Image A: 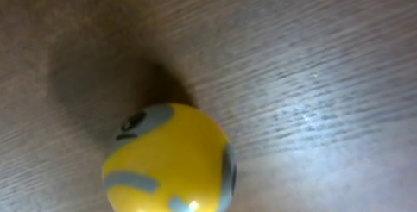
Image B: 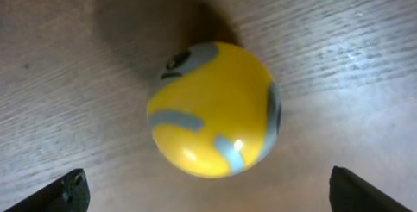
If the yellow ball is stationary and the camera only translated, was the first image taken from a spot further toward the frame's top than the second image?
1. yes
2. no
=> 1
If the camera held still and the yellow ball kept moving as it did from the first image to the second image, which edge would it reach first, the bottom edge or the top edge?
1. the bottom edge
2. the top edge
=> 2
